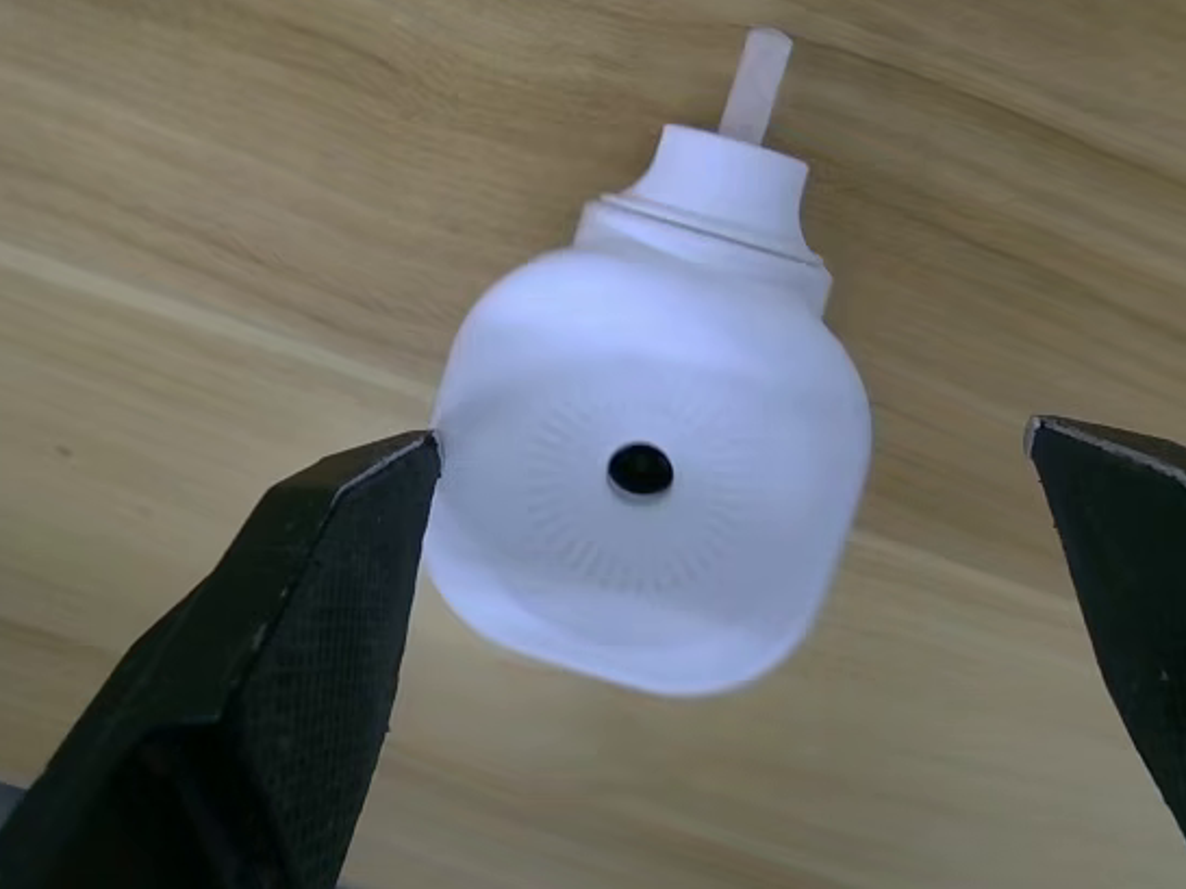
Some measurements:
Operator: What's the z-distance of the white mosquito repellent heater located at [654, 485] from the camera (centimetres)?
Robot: 10.1 centimetres
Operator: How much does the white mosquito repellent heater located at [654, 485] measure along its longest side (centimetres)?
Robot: 9.3 centimetres
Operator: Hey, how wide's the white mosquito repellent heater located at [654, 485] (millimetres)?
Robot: 48 millimetres
